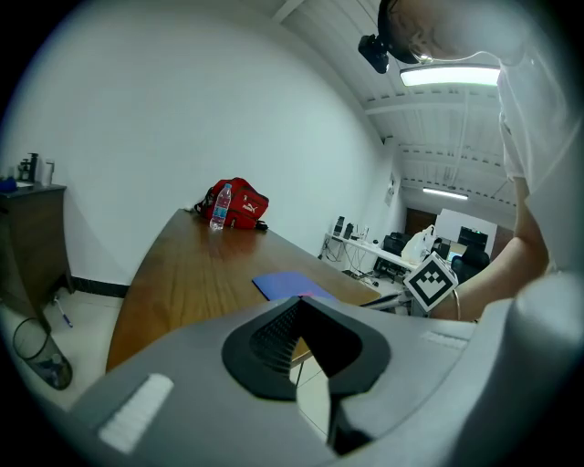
Point (328, 137) or point (299, 120), which one's closer? Answer: point (299, 120)
Tell me which of point (168, 215) and point (382, 156) sits nearer to the lens. Answer: point (168, 215)
Estimate the camera's range to point (418, 224). Use metres. Answer: 4.14 m
What distance is point (407, 302) from the camera at? Use metres. Answer: 0.18 m
Give me the depth of point (299, 200). Use metres. Answer: 1.27 m
Distance between point (299, 200) and point (168, 215) please
Use metres. Answer: 1.04 m
